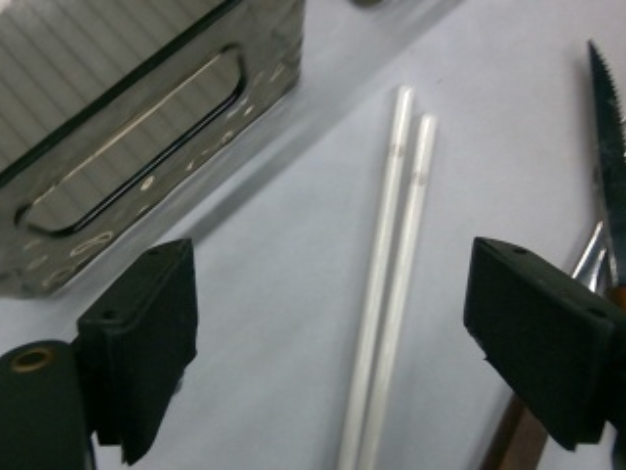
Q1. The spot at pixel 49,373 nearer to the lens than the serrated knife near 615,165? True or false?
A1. True.

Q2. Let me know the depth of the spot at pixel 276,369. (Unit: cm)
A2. 16.7 centimeters.

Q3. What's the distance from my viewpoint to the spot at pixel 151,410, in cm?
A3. 7.3 centimeters.

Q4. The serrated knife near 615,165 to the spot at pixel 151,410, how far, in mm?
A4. 200 millimeters.

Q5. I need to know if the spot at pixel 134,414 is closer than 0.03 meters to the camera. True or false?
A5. False.

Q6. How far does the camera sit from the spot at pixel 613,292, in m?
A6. 0.173 meters.

